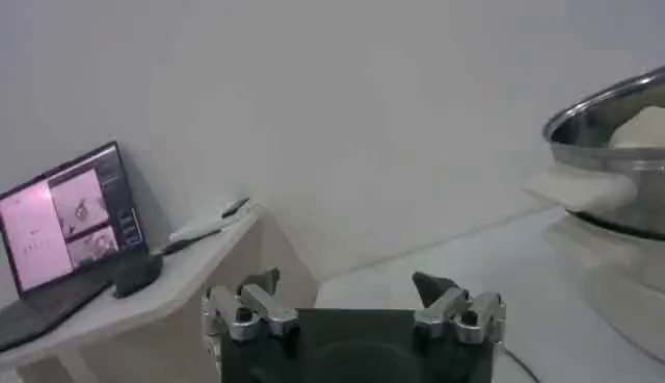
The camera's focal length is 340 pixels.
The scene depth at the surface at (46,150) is 772 mm.
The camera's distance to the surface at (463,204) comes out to 673 mm.
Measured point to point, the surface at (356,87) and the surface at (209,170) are 352 mm apart.
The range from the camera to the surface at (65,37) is 691 mm.
